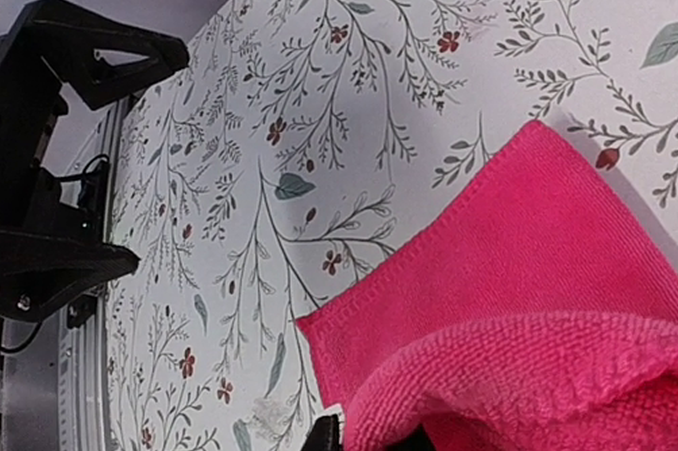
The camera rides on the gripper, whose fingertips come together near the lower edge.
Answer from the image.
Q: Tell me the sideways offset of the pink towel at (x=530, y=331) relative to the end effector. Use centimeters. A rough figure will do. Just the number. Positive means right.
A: +3
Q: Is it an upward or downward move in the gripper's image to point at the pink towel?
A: up
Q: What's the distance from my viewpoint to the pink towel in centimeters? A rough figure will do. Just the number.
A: 9
